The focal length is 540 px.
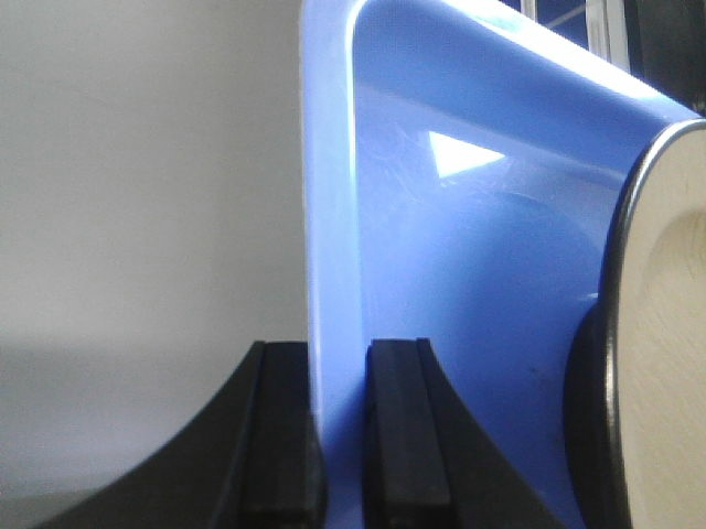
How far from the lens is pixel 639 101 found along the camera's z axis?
204mm

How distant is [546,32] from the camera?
0.174 metres

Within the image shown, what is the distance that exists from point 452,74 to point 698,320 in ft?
0.446

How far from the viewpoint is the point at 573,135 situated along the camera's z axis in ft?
0.661

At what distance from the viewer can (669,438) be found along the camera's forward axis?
19.6cm

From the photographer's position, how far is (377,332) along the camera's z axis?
156 millimetres

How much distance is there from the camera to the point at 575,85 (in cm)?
18.6

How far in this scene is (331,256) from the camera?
0.370 feet

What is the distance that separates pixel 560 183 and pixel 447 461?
0.500ft

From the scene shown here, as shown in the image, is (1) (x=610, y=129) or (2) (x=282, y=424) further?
(1) (x=610, y=129)

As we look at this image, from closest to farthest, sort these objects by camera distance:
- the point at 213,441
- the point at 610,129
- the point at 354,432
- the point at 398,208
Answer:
the point at 213,441 < the point at 354,432 < the point at 398,208 < the point at 610,129

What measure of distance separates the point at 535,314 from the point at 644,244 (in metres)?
0.044

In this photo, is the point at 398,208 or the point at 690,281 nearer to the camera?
the point at 398,208

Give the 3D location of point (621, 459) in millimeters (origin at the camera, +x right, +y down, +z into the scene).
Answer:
(62, 48, 120)

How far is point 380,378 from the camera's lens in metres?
0.093

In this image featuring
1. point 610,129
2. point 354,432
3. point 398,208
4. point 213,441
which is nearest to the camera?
point 213,441

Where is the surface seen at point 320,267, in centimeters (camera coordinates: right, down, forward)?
(-0.4, 0.5, 11.2)

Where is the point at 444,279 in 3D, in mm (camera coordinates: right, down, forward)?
(31, 12, 164)

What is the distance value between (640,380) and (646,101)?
4.05 inches

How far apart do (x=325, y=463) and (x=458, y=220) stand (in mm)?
97

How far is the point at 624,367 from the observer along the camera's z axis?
0.182 metres

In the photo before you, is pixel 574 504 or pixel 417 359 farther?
pixel 574 504

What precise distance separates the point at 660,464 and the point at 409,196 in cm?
13.3
